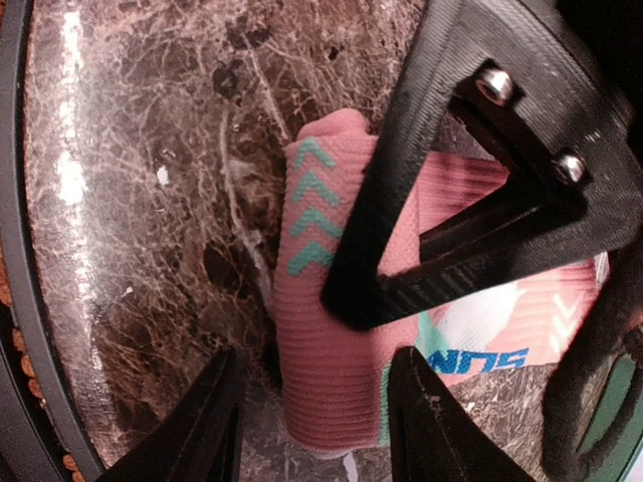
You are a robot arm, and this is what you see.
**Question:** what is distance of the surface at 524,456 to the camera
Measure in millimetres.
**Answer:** It's roughly 222 millimetres from the lens.

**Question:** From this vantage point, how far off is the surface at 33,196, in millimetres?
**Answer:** 74 millimetres or so.

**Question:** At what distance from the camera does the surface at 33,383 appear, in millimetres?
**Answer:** Close to 82 millimetres.

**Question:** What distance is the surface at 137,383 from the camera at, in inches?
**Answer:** Close to 3.7 inches.

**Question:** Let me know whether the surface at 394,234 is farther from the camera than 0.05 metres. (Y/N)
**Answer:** Y.

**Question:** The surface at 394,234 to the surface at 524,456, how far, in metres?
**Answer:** That's roughly 0.291 metres.

